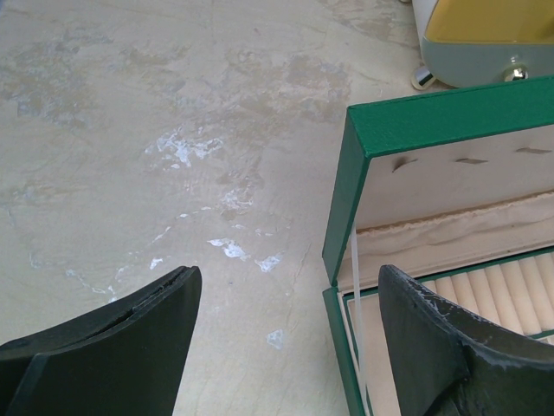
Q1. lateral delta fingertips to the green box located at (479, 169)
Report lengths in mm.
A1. 113 mm to the right

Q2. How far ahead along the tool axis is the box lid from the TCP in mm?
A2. 98 mm

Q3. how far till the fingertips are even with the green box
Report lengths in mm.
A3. 90 mm

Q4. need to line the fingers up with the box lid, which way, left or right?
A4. Right

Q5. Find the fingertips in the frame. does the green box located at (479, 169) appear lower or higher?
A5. Higher

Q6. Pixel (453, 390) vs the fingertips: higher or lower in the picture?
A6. Lower

